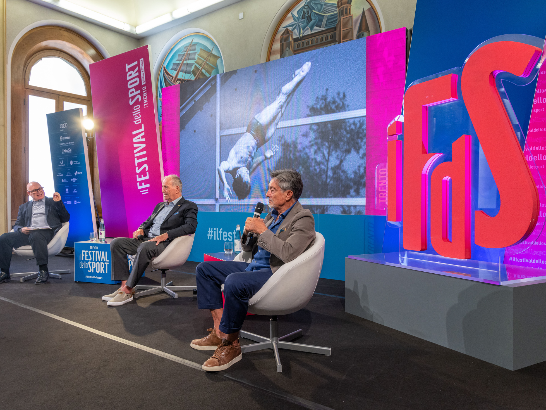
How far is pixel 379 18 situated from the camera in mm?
5871

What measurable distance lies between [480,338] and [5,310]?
3.74m

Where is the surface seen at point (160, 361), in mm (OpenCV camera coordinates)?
(-684, 949, 2332)

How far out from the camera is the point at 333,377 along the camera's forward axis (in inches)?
84.7

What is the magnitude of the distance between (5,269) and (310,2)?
5.99m

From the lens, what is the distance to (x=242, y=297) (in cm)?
218

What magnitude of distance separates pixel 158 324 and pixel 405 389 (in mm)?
1888

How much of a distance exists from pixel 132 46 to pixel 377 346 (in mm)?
8981

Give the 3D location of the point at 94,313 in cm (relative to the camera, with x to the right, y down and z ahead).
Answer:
(-155, 94, 331)

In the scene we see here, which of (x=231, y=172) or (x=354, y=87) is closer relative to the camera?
(x=354, y=87)

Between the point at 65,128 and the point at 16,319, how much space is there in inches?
156

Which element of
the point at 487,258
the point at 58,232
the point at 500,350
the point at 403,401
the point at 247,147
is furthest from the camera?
the point at 247,147

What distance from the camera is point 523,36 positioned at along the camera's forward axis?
2.36m

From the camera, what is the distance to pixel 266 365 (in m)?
2.31

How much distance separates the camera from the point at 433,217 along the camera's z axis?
9.25 ft

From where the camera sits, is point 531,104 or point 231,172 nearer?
point 531,104

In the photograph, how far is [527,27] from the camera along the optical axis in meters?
3.20

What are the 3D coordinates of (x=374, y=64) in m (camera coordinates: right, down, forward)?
(1.27, -1.76, 4.90)

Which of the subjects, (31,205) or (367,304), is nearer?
(367,304)

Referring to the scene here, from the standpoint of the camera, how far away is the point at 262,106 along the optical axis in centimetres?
603

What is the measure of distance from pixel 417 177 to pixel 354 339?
128 cm

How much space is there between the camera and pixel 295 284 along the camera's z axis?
2.21 m

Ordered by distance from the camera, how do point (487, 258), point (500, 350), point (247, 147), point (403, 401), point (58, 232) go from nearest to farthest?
point (403, 401)
point (500, 350)
point (487, 258)
point (58, 232)
point (247, 147)
